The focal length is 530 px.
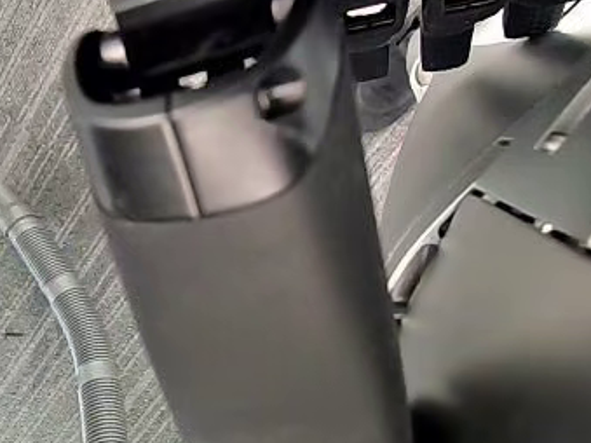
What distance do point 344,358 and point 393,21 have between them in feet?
0.24

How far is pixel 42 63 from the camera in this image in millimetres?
623

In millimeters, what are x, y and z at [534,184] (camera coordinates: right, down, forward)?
(35, -6, 86)

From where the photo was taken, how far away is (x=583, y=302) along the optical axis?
0.07 metres

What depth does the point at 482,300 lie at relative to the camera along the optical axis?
8.3cm

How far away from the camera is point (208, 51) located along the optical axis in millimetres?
50

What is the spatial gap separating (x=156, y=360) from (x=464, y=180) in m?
0.07

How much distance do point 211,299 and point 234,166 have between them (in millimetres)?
15

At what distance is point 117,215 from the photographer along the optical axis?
4.8cm

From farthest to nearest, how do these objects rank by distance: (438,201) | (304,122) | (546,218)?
1. (438,201)
2. (546,218)
3. (304,122)

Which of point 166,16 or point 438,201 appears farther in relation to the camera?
point 438,201

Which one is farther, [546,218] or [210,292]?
[546,218]

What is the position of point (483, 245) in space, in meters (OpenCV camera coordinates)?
(0.029, 0.004, 0.087)

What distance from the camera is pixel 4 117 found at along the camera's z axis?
627mm

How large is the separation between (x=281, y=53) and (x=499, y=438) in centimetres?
5.9

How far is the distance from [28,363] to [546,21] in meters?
0.73

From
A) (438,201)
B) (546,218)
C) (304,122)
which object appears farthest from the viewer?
(438,201)

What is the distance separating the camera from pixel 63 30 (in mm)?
619

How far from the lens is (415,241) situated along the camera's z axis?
10.7 cm

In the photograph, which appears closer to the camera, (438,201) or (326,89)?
(326,89)

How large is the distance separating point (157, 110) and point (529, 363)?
0.06 metres

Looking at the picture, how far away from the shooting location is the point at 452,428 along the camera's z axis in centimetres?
8.1

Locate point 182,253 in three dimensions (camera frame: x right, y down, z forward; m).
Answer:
(-0.011, 0.003, 0.049)
